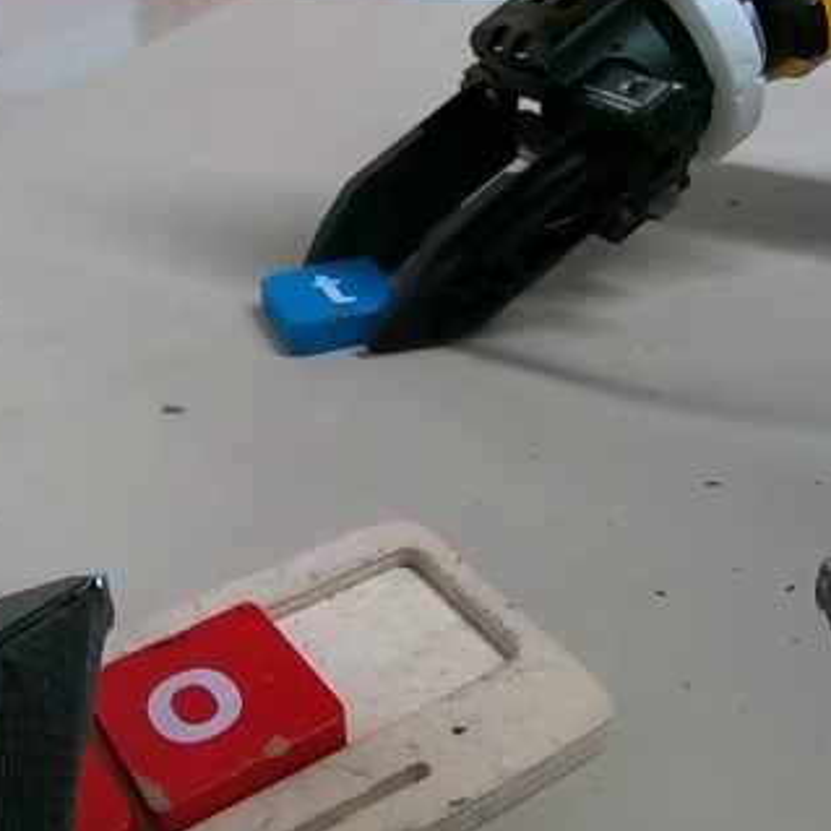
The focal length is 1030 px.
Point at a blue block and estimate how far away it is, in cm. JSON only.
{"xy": [321, 306], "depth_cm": 25.9}
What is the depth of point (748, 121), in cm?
25.0
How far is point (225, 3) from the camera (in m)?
0.57
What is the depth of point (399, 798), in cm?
15.2
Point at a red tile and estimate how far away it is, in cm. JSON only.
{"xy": [212, 715], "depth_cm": 15.6}
